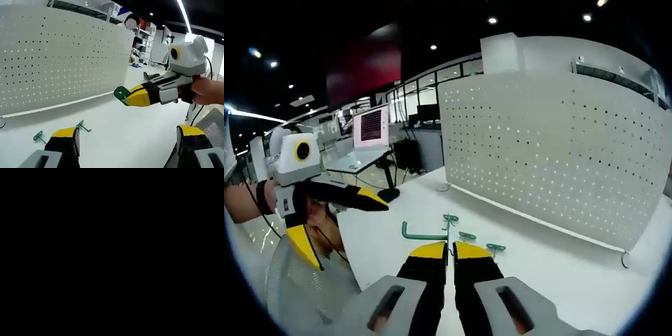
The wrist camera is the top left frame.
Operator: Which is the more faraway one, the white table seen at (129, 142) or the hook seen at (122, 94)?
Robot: the white table
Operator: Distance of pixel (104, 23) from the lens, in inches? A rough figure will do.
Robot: roughly 17 in
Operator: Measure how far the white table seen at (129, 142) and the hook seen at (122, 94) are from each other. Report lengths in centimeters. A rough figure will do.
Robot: roughly 20 cm
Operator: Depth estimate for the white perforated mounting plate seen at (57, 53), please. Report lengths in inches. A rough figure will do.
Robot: roughly 13 in
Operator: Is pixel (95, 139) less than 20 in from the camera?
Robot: yes
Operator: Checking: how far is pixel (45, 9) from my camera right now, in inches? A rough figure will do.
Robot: roughly 9 in
